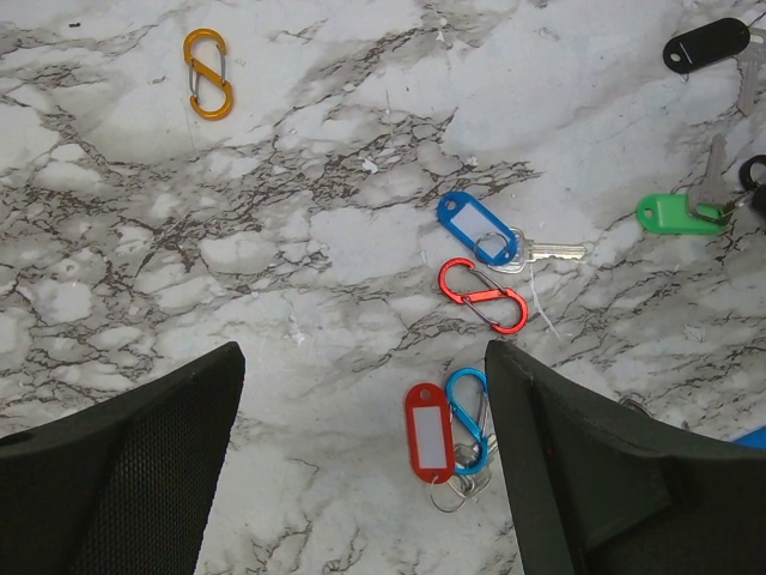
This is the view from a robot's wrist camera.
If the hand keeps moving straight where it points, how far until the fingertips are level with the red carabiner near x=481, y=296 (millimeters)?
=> 71
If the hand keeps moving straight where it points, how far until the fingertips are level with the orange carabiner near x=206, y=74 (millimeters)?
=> 174
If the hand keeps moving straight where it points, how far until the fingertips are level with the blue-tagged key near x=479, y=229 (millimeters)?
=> 102
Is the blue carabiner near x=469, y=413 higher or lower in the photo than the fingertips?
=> lower
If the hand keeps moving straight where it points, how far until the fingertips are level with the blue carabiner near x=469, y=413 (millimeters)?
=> 24
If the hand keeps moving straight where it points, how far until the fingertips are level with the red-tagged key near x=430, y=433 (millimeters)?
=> 14
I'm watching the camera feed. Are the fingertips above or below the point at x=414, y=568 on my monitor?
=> above
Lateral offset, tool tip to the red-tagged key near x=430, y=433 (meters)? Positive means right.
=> 0.029
